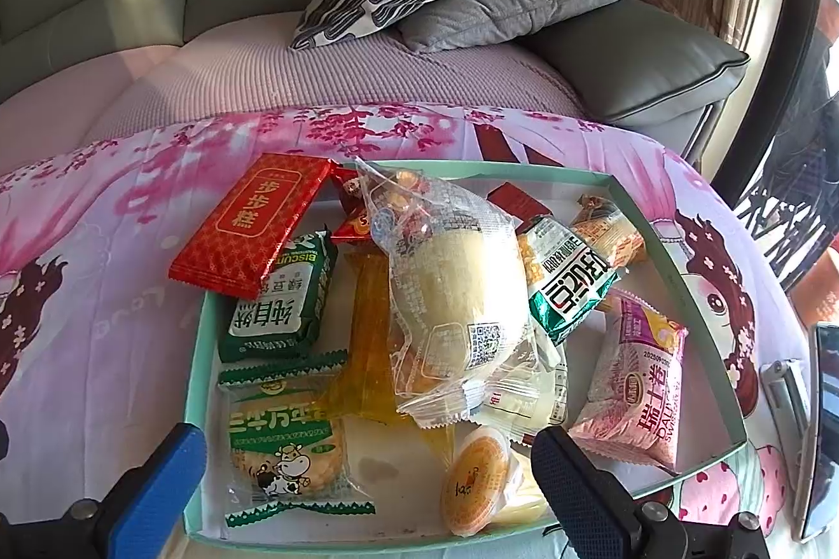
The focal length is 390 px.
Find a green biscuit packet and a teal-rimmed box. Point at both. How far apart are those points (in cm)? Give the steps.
Green biscuit packet: pixel (278, 324), depth ≈ 17.7 cm
Teal-rimmed box: pixel (215, 312), depth ≈ 19.6 cm
Gap in the image plane ≈ 4.0 cm
Depth gap = 19.6 - 17.7 = 1.9 cm
Straight-line distance = sqrt(gap in the image plane^2 + depth gap^2) = sqrt(4.0^2 + 1.9^2) = 4.4 cm
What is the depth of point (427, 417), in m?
0.134
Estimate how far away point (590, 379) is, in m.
0.183
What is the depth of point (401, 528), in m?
0.153
